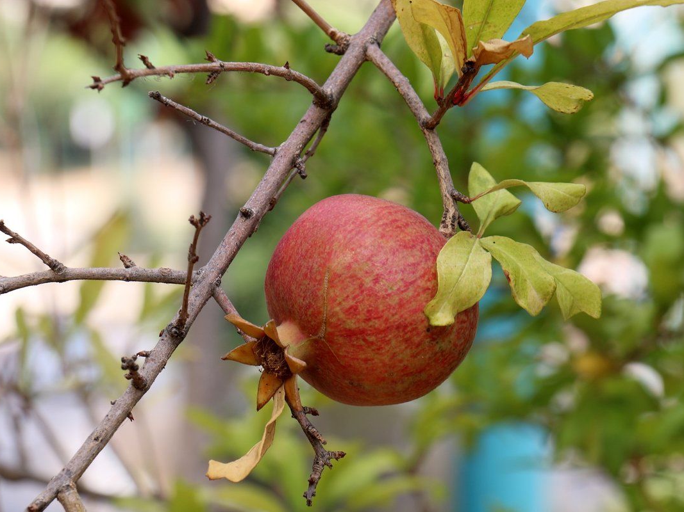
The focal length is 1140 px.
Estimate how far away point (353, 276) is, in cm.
41.9
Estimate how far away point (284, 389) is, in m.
0.415
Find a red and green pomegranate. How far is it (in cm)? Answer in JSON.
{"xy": [363, 301], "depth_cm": 41.7}
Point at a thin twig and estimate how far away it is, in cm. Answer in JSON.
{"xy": [219, 68], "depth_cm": 41.2}
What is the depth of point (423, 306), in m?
0.420
